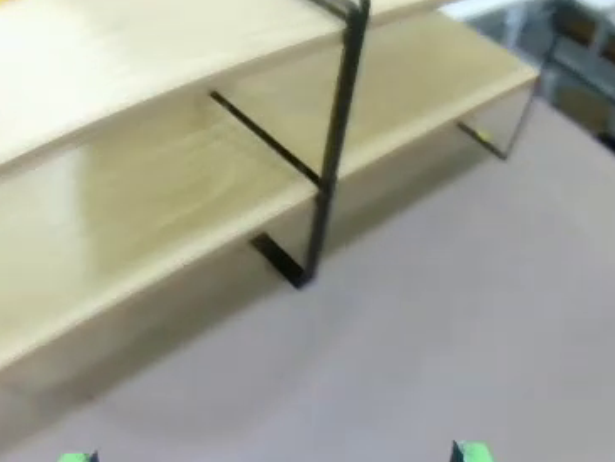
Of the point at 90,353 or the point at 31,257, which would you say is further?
the point at 90,353

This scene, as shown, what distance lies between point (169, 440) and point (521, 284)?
472 mm

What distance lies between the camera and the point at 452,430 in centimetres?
60.7

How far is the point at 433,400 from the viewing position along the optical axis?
0.629 meters

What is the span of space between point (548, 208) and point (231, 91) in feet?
1.589

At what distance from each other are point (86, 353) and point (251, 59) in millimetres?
374

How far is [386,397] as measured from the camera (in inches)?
24.60

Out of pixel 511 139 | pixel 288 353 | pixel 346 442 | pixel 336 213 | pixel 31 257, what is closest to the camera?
pixel 31 257

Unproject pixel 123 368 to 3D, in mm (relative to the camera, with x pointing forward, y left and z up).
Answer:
(606, 191, -141)

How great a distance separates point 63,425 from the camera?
0.553m

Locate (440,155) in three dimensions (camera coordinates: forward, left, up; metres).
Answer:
(0.892, -0.197, 0.113)

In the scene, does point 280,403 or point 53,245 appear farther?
point 280,403

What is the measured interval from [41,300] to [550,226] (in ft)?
2.202

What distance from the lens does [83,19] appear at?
0.431m

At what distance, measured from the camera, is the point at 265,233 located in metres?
0.744

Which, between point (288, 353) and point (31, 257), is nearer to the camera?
point (31, 257)

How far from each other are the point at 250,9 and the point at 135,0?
3.63 inches

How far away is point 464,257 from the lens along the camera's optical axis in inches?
30.19

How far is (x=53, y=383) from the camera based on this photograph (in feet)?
1.908

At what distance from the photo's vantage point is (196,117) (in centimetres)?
64.3

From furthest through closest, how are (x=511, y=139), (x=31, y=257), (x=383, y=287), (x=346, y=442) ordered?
1. (x=511, y=139)
2. (x=383, y=287)
3. (x=346, y=442)
4. (x=31, y=257)

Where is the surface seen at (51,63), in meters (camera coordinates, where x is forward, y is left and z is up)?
(0.388, 0.174, 0.120)

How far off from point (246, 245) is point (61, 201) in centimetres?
25.4
